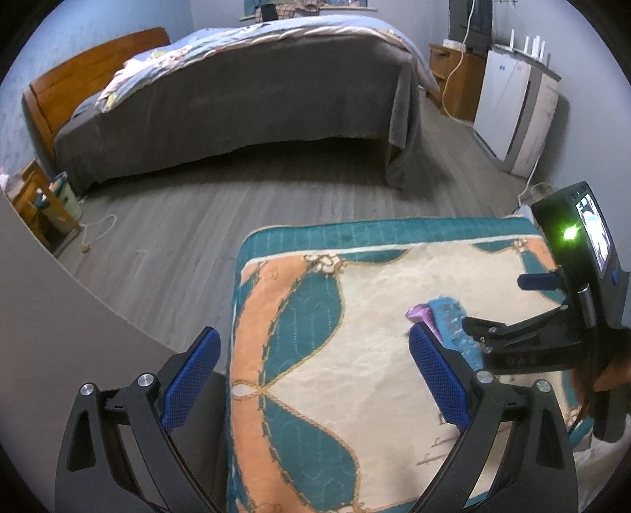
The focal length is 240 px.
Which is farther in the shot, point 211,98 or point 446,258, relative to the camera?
point 211,98

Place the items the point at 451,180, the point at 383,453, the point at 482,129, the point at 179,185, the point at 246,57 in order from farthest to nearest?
the point at 482,129, the point at 179,185, the point at 451,180, the point at 246,57, the point at 383,453

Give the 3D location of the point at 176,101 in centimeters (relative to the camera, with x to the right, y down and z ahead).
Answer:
(-49.7, -56.6, 61.8)

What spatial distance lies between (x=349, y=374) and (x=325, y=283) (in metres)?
0.11

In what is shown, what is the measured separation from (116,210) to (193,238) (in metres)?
0.59

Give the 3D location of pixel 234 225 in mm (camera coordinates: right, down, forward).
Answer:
(-241, -104, 686)

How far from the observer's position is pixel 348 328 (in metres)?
0.26

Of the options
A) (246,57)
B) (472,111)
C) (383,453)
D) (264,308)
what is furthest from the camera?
(472,111)

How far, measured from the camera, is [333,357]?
23.6 cm

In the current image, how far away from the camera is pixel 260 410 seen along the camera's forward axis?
20.3cm

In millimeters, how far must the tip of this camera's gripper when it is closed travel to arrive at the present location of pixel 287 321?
138

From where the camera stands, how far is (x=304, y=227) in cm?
33.1

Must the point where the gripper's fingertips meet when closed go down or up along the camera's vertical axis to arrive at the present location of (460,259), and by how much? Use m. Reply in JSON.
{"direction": "up", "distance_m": 0.036}

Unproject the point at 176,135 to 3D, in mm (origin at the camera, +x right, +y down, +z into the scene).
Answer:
(-534, -477, 725)

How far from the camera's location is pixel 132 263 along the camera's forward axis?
633 mm

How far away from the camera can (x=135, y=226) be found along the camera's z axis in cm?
73.5

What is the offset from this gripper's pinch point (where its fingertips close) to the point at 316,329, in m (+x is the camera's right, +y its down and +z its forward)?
(0.001, 0.040, 0.125)

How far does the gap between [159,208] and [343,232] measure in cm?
79.7

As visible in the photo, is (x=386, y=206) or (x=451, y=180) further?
(x=451, y=180)

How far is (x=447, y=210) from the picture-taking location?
68.3cm

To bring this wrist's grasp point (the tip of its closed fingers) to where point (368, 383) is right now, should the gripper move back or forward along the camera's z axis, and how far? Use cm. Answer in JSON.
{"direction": "forward", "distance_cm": 8.7}

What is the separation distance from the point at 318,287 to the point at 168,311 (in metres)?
0.47

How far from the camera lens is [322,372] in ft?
0.75

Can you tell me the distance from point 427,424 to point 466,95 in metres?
1.71

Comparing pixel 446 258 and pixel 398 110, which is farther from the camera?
pixel 398 110

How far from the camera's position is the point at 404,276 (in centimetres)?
28.7

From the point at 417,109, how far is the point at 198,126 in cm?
73.3
